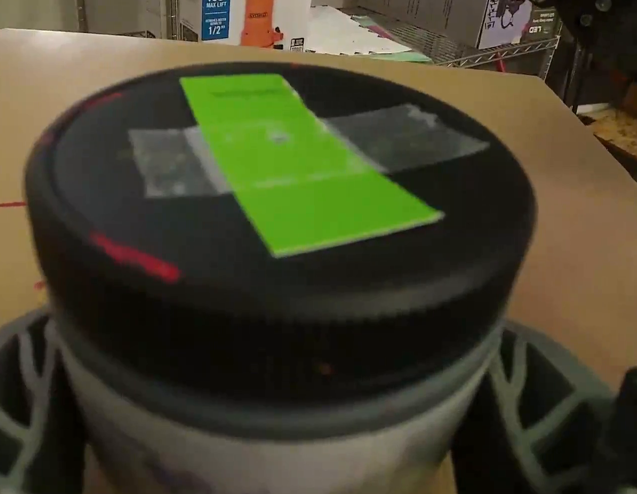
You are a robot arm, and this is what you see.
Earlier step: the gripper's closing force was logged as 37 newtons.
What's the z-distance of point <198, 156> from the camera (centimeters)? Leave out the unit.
6.6
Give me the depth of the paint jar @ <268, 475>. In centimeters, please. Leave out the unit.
6.2
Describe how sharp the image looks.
The image is somewhat soft and blurry, with little fine detail.
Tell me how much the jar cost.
I can't tell what the jar cost from a photo.
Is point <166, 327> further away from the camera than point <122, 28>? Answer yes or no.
No.
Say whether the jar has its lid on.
Yes, it does.
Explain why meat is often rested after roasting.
Resting lets the juices redistribute and thicken, so less liquid runs out when the meat is sliced.
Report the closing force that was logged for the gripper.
37 newtons
